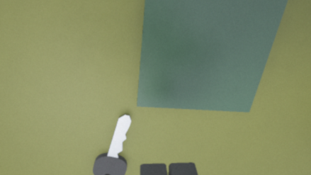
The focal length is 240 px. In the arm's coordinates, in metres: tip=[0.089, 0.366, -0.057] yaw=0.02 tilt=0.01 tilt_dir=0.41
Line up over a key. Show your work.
Key: at (113, 158)
Where the gripper would land: (158, 119)
Offset right in the picture ≈ -0.025 m
Offset up in the picture ≈ -0.023 m
Picture right, in the arm's axes = (cos(yaw), sin(yaw)) = (cos(0.02), sin(0.02)) = (1.000, 0.020)
Picture up, in the arm's axes = (-sin(yaw), cos(yaw)) = (-0.020, 1.000)
Move = offset right × picture right + offset up × picture up = -0.025 × (1.000, 0.020) + (-0.023) × (-0.020, 1.000) = (-0.025, -0.024) m
Goal = tip + move = (0.089, 0.366) + (-0.025, -0.024) = (0.064, 0.342) m
Distance to move = √((-0.025)² + (-0.024)²) = 0.035 m
Lined up before moving (within 0.02 m)? 0.035 ≥ 0.02, so no
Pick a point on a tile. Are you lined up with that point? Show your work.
Tile: at (206, 44)
Where the gripper would land: (158, 119)
Offset right in the picture ≈ 0.021 m
Offset up in the picture ≈ 0.042 m
Picture right, in the arm's axes = (cos(yaw), sin(yaw)) = (cos(0.02), sin(0.02)) = (1.000, 0.020)
Picture up, in the arm's axes = (-sin(yaw), cos(yaw)) = (-0.020, 1.000)
Move = offset right × picture right + offset up × picture up = 0.021 × (1.000, 0.020) + 0.042 × (-0.020, 1.000) = (0.020, 0.042) m
Goal = tip + move = (0.089, 0.366) + (0.020, 0.042) = (0.109, 0.408) m
Distance to move = √(0.020² + 0.042²) = 0.047 m
Lined up (within 0.02 m)? 0.047 ≥ 0.02, so no
